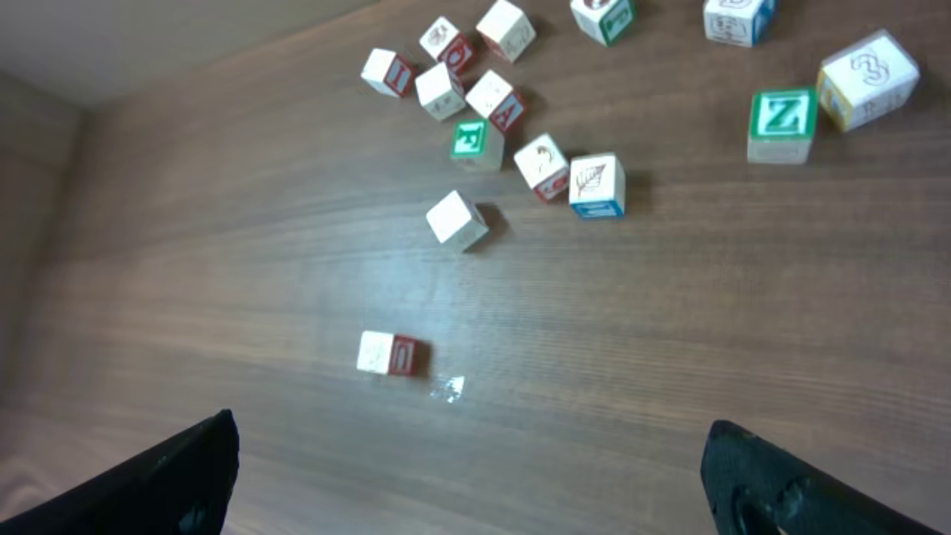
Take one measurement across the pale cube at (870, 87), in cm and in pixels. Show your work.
Actual size ≈ 4.1 cm
Opposite edges: (850, 48), (884, 114)
Size in pixels = √((884 − 850)² + (114 − 48)²) = 74 px
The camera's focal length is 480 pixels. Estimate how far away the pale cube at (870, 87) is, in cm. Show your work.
Depth = focal length × actual size ÷ size in pixels = 480 × 4.1 ÷ 74 = 26.6 cm
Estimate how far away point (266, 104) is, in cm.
56.5
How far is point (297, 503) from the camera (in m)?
0.40
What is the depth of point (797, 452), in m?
0.25
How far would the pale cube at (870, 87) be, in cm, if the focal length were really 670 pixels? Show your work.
Depth = focal length × actual size ÷ size in pixels = 670 × 4.1 ÷ 74 = 37.1 cm
